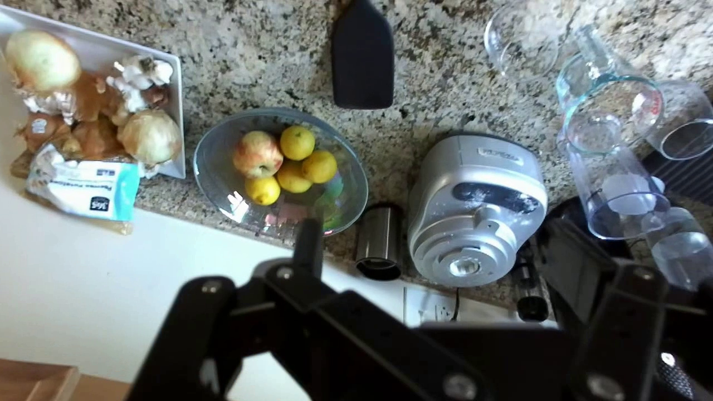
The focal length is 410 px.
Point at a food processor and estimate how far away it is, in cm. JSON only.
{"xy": [479, 211], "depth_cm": 64.6}
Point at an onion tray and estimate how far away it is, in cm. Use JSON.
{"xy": [177, 111], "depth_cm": 69.2}
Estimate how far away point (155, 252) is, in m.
0.74
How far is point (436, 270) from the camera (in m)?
0.72
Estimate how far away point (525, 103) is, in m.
0.66
